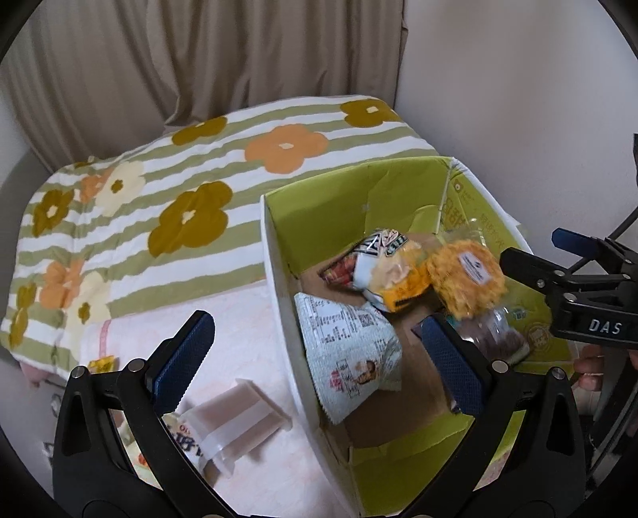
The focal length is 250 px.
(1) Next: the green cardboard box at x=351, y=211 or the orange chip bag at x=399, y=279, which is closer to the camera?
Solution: Looks like the orange chip bag.
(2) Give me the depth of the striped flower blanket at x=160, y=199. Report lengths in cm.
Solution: The striped flower blanket at x=160, y=199 sits about 70.9 cm away.
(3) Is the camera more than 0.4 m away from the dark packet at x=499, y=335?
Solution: no
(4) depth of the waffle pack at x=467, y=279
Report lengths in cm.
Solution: That's 21.2 cm.
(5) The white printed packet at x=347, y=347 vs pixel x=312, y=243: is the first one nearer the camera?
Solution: yes
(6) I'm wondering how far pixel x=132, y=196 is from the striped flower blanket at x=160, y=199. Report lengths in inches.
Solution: About 6.6 in, straight-line.
